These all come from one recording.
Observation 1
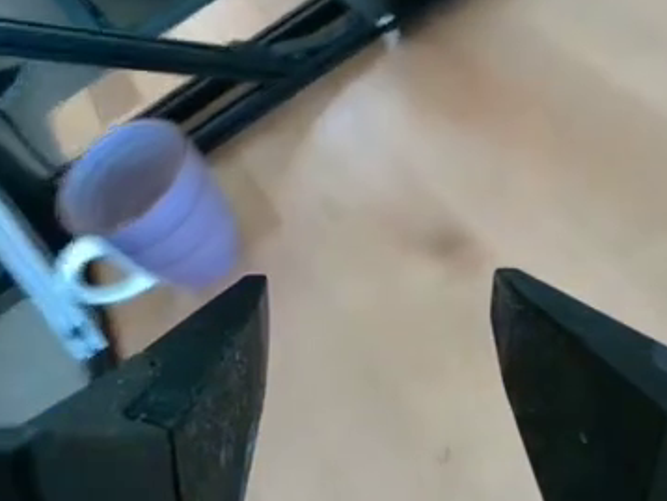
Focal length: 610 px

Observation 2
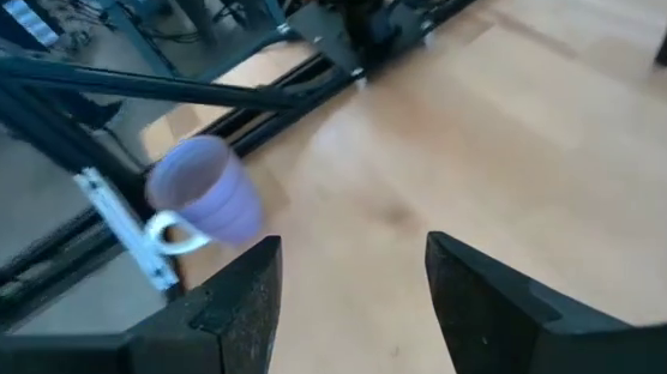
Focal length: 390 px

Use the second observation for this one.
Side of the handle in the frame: left.
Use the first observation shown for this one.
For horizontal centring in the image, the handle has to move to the right.
